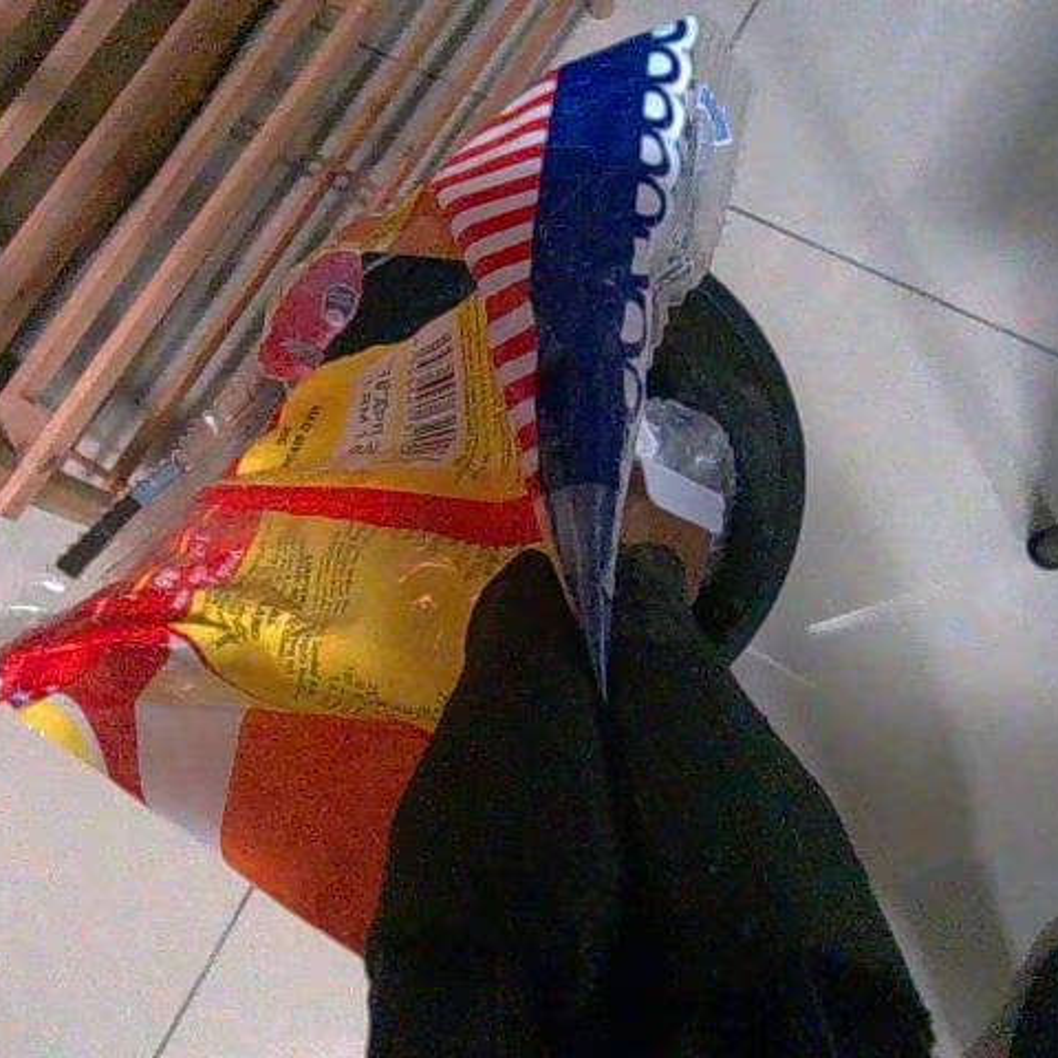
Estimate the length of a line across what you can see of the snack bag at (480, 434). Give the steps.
Physical span: about 12.4 cm
Opposite edges: (176, 821), (733, 115)
Span in the image = sqrt((733 - 176)^2 + (821 - 115)^2) = 899 px
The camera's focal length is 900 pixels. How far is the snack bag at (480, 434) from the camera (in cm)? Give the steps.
Distance from the camera = focal length * physical span / span in the image = 900 * 12.4 / 899 = 12.4 cm
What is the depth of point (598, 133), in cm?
11.1
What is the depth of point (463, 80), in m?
0.633
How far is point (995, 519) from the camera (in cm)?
63.1
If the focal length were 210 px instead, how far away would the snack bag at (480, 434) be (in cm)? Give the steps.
Distance from the camera = focal length * physical span / span in the image = 210 * 12.4 / 899 = 2.9 cm
